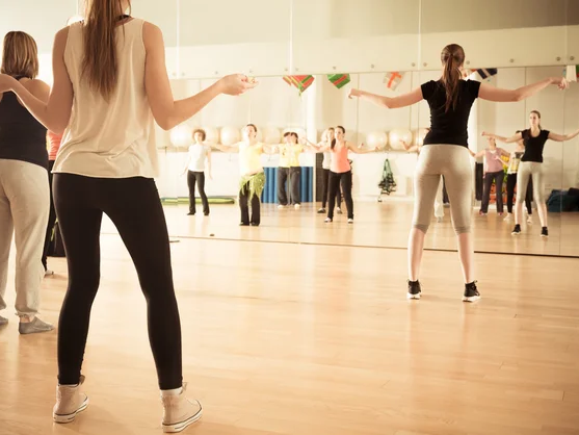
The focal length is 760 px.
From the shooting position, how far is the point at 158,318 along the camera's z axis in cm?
232

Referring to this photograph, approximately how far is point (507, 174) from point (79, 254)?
21.6 ft

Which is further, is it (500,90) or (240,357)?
(500,90)

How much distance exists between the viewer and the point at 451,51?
177 inches

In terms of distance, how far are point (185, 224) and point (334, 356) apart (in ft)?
19.6

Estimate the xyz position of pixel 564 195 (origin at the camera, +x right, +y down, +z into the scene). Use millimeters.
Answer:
(2880, -234, 7912)

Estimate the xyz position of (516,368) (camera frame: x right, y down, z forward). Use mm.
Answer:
(935, 624, 3122)

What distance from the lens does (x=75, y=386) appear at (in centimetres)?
248

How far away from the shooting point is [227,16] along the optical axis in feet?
29.3

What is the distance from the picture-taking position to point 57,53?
2291 mm

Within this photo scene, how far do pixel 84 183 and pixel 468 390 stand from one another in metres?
1.57

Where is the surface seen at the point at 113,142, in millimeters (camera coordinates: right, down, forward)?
(-527, -226, 2266)

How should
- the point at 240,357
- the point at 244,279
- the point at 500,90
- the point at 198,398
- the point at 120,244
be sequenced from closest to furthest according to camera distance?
the point at 198,398 → the point at 240,357 → the point at 500,90 → the point at 244,279 → the point at 120,244

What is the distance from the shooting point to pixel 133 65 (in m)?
2.27

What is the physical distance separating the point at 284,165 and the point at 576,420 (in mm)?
6712

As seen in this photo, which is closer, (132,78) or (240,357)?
(132,78)

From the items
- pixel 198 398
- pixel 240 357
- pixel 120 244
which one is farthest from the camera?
pixel 120 244

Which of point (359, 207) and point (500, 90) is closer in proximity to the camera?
point (500, 90)

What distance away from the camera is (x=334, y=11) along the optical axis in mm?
8385

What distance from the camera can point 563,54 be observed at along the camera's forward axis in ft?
24.5

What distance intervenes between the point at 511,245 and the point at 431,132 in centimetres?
345

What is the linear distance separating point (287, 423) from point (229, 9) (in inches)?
284

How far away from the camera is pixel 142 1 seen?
929cm
